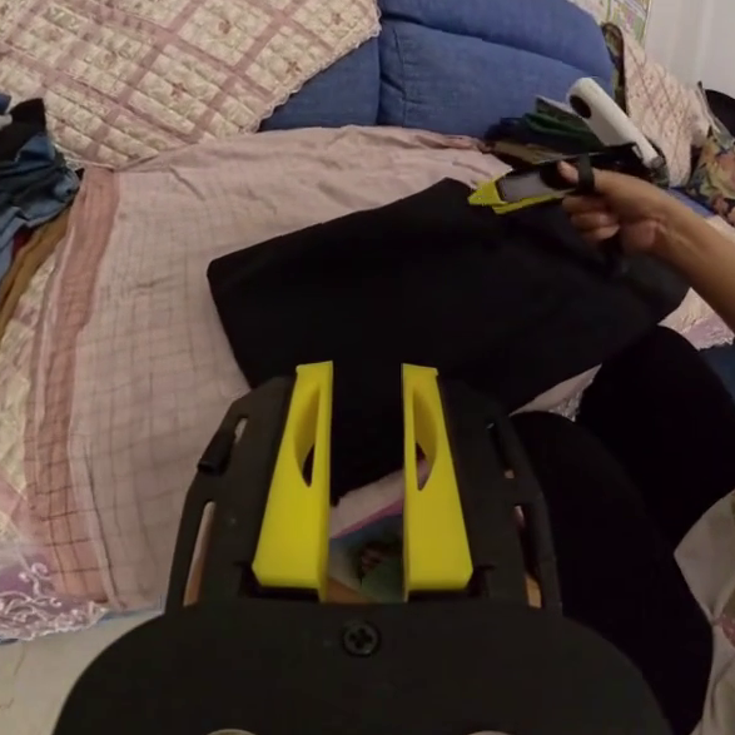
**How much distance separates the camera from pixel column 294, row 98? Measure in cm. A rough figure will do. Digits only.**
77

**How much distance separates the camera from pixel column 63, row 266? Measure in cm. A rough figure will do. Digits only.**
46

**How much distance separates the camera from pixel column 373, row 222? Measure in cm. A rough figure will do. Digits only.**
48

